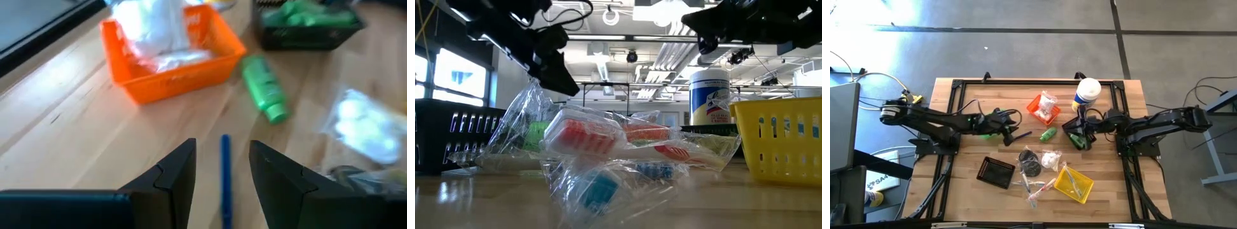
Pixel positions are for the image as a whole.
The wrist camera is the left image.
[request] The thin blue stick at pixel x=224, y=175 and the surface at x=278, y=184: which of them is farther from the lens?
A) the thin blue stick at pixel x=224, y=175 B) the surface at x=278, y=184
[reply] A)
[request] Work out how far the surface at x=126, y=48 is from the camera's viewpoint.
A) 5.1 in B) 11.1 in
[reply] B)
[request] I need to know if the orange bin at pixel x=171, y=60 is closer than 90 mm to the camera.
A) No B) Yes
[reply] A)
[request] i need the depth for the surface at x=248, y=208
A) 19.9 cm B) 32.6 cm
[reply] A)
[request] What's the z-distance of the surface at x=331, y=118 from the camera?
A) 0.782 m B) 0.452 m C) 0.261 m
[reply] C)
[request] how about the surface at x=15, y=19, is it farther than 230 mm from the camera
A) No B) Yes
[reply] B)
